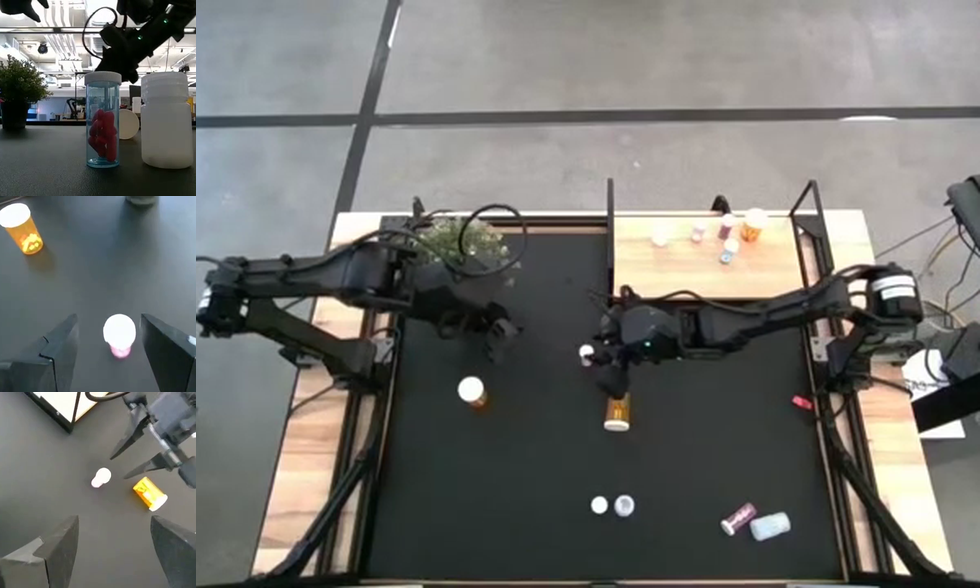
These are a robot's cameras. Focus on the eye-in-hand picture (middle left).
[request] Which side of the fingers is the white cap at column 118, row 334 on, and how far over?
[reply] right 0.7 centimetres
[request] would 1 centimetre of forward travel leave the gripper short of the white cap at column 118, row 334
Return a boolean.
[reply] true
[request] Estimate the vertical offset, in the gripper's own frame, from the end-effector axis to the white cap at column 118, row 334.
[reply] down 2.8 centimetres
